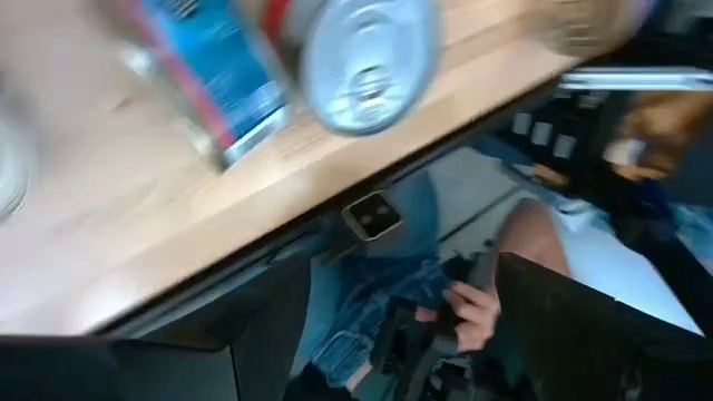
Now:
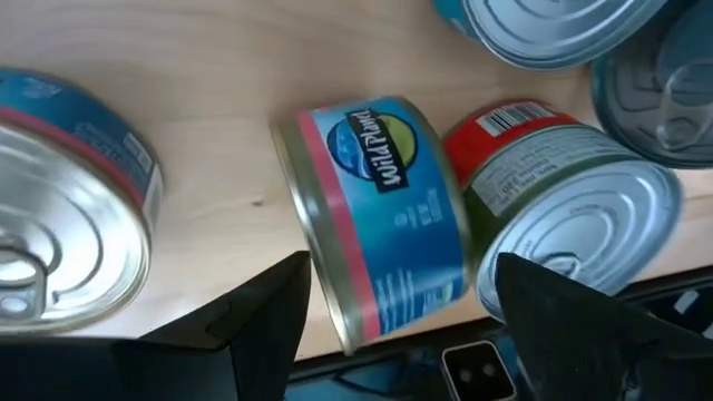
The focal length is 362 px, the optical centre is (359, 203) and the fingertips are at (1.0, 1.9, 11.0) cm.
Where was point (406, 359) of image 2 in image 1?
[322, 226]
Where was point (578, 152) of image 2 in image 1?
out of view
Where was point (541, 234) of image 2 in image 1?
[342, 56]
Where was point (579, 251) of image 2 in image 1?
[379, 64]
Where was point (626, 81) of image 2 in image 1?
out of view
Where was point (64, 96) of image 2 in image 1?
out of view
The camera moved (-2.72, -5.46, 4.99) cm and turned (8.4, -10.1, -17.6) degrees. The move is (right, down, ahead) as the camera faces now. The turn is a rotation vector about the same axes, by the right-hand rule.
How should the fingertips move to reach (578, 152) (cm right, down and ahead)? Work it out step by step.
In image 1: out of view, so can't triangulate
Estimated depth ≈ 12.9 cm
Right of the camera = (x − centre x) × depth / focal length = (578 − 359) × 12.9 / 362 = 7.8 cm
Down from the camera = (y − centre y) × depth / focal length = (152 − 203) × 12.9 / 362 = -1.8 cm
Offset = (right, down, depth) − fingertips = (7.8, -1.8, 12.9) − (1.0, 1.9, 11.0) = (6.8, -3.7, 1.9) cm
If I closed now, would that point be between the fingertips? no
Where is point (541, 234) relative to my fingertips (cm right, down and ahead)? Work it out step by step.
In image 1: (342, 56)
Lens distortion: small
Without the rotation = (342, 56) rotated by (-8.4, 10.1, 17.6) degrees = (441, 123)
Parallax in y = 123 − 234 = -111 px
Pixels from centre = 123 − 203 = -80 px
Depth = (focal length × move down − pixels from centre × move ahead) / parallax = (362 × (-5.46) − (-80) × 4.99) / (-111) = (-1976.52 − (-399.2)) / (-111) = -1577.32 / (-111) = 14.2 cm
Right of the camera = (x − centre x) × depth / focal length = (541 − 359) × 14.2 / 362 = 7.1 cm
Down from the camera = (y − centre y) × depth / focal length = (234 − 203) × 14.2 / 362 = 1.2 cm
Offset = (right, down, depth) − fingertips = (7.1, 1.2, 14.2) − (1.0, 1.9, 11.0) = (6.1, -0.7, 3.2) cm
If I closed now, would that point be between the fingertips? no
